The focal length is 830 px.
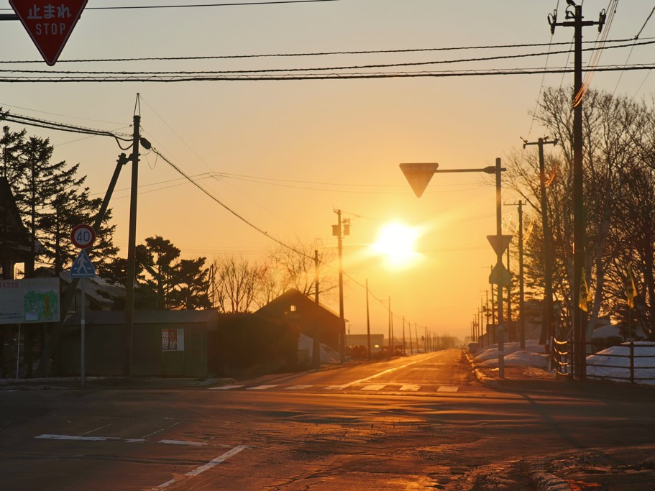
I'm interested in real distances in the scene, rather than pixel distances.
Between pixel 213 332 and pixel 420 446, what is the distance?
3606 centimetres

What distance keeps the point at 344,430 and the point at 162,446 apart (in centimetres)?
314

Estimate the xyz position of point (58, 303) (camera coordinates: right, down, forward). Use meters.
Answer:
(-11.89, 2.58, 36.56)

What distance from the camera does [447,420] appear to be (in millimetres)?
14506

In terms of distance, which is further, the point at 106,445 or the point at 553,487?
the point at 106,445

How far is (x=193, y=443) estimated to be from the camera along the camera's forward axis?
11.7 meters

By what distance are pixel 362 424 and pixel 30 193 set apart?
4292cm

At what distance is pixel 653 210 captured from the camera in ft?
150

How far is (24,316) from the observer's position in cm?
3658

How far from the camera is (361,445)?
11.6 meters

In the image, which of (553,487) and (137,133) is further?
(137,133)

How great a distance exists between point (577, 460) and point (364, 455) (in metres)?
2.66

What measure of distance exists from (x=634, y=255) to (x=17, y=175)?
37.1 metres

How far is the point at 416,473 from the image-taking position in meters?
9.47

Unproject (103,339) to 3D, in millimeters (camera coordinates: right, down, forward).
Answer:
(-12245, 5158, 45275)

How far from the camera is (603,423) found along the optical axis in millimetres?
14210

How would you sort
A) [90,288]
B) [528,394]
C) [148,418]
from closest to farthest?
1. [148,418]
2. [528,394]
3. [90,288]

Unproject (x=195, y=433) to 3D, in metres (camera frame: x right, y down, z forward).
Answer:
(-2.03, 2.88, 12.68)

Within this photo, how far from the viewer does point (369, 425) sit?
13.8m

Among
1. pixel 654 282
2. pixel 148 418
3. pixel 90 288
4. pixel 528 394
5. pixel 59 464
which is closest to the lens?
pixel 59 464

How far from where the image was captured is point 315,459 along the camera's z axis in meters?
10.4

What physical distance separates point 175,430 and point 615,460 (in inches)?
259
